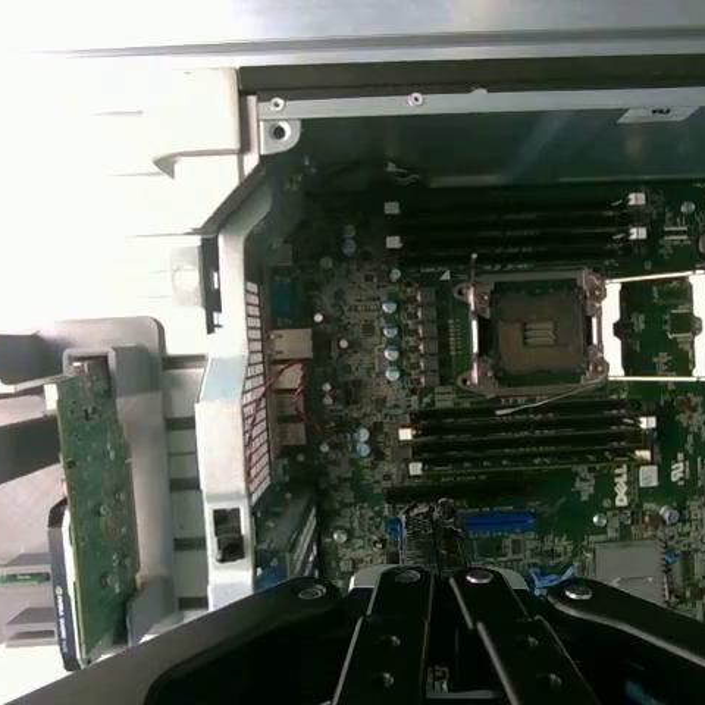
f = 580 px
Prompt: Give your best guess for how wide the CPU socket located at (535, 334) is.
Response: 82mm

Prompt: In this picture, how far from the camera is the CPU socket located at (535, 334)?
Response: 360mm

